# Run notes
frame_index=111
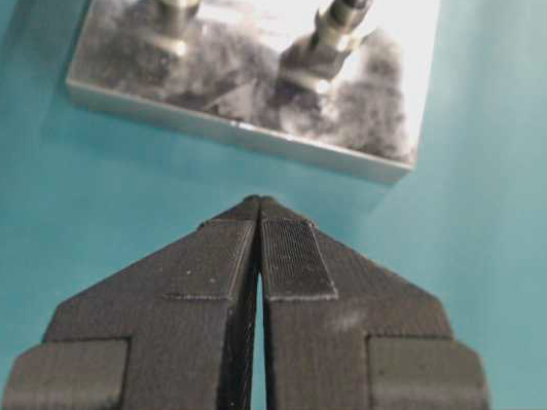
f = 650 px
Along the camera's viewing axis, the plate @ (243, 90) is 10.7in out.
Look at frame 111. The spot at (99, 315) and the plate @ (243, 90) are 7.8in apart.
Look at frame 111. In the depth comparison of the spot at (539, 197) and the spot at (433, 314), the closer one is the spot at (433, 314).
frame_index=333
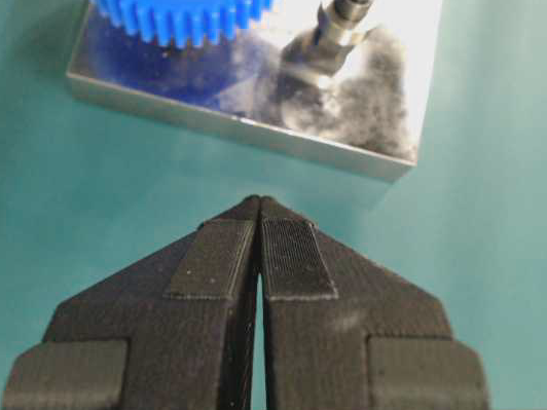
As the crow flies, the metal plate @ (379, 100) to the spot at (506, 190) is 3.0in.
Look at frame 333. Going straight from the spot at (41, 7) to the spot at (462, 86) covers 7.7in.
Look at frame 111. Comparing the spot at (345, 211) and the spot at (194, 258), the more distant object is the spot at (345, 211).
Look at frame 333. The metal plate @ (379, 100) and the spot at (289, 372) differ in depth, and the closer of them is the spot at (289, 372).
